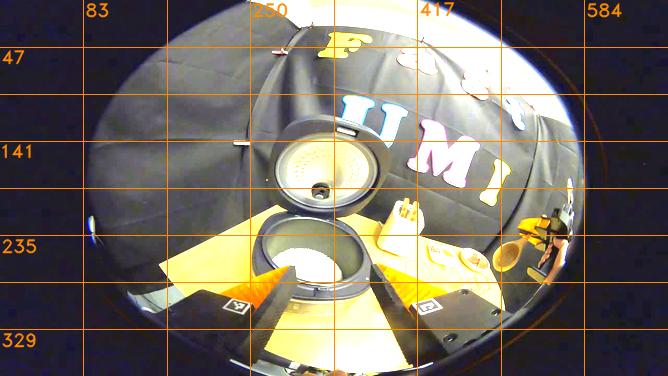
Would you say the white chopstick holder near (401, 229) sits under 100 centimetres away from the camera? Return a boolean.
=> True
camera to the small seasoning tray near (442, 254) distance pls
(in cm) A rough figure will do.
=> 58 centimetres
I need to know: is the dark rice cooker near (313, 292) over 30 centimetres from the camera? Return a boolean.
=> False
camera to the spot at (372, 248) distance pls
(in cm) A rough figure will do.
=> 57 centimetres
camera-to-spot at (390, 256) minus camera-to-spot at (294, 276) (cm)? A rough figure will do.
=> 41 centimetres
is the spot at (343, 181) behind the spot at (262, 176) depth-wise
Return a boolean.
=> False
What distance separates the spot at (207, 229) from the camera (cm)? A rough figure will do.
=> 76 centimetres
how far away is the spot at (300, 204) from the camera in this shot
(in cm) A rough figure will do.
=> 37 centimetres
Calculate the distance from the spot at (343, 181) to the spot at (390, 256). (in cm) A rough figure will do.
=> 40 centimetres
